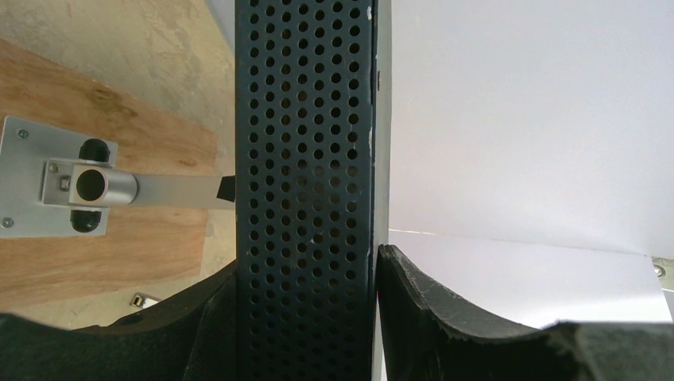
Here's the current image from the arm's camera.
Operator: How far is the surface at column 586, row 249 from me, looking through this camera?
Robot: About 36 in
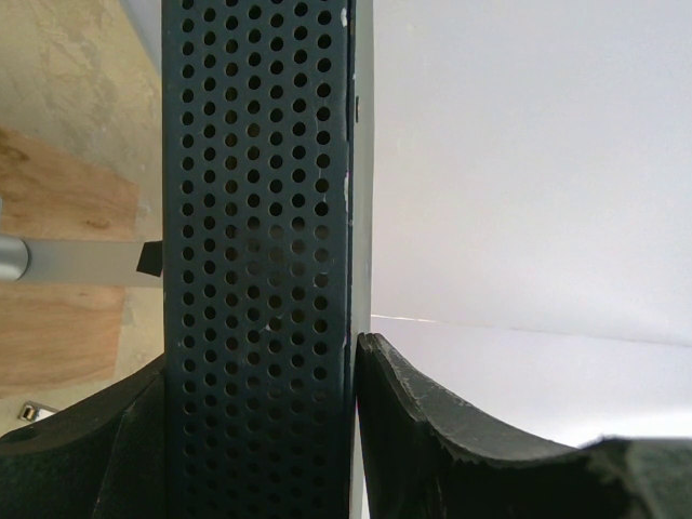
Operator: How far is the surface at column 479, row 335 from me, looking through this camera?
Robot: About 43 in
